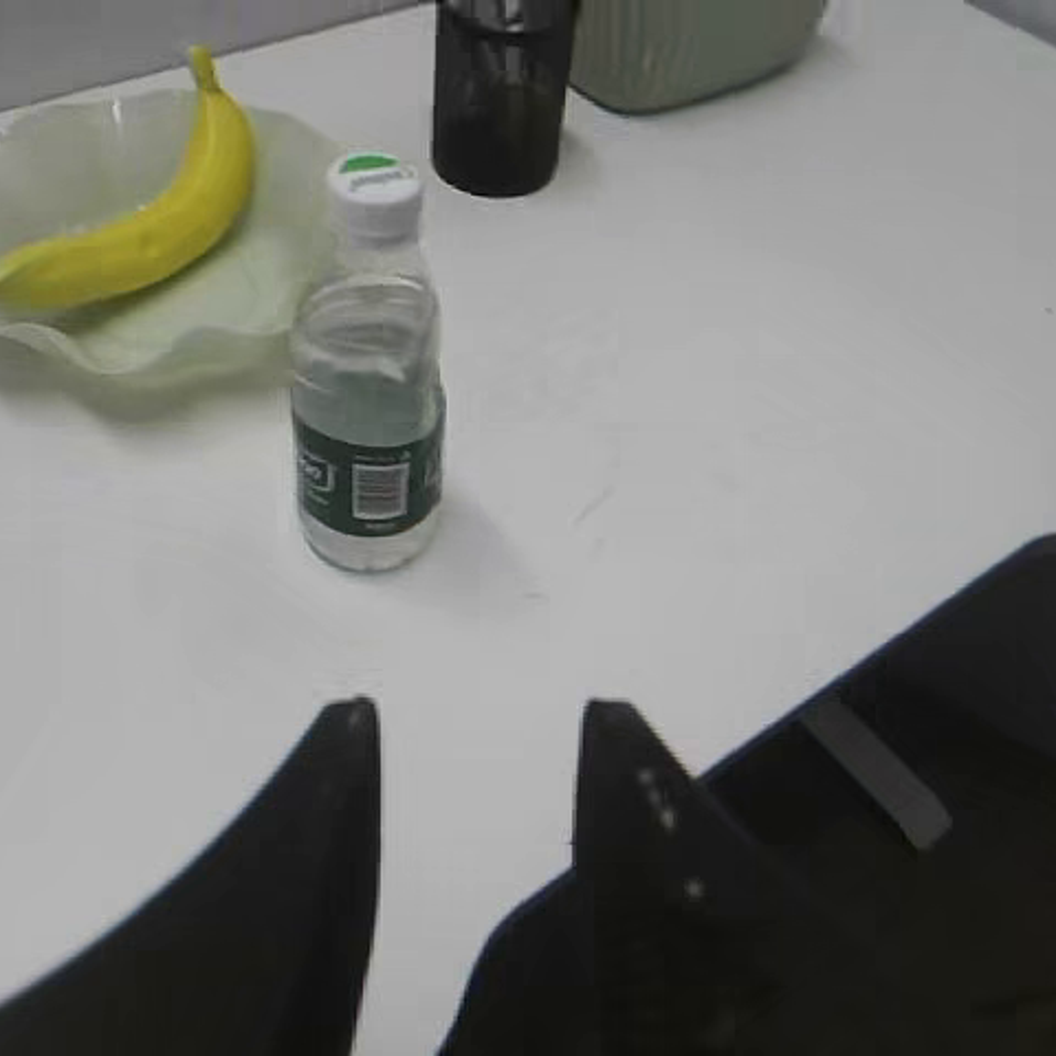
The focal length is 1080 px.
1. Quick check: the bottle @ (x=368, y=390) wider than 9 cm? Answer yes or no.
no
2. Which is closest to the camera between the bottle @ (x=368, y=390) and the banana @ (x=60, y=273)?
bottle
